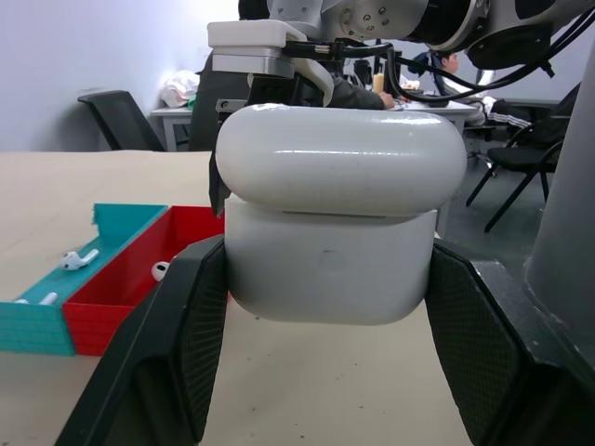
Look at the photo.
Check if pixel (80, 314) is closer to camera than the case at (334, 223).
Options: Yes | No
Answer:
No
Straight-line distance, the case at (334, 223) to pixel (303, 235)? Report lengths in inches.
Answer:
0.3 in
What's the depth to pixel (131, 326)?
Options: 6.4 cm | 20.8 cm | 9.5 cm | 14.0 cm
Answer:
6.4 cm
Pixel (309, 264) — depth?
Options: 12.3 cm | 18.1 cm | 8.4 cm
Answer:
8.4 cm
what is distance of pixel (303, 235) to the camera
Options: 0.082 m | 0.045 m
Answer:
0.082 m
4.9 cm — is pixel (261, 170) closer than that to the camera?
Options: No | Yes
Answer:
No
